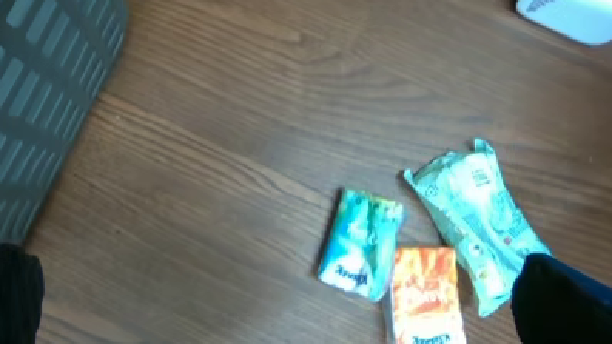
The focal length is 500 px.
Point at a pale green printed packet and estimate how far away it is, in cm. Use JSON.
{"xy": [458, 184], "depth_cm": 40.5}
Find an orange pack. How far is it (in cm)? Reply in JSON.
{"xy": [423, 298], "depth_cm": 37.9}
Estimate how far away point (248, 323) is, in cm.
39.5
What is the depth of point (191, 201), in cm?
41.5
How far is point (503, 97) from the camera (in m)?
0.449
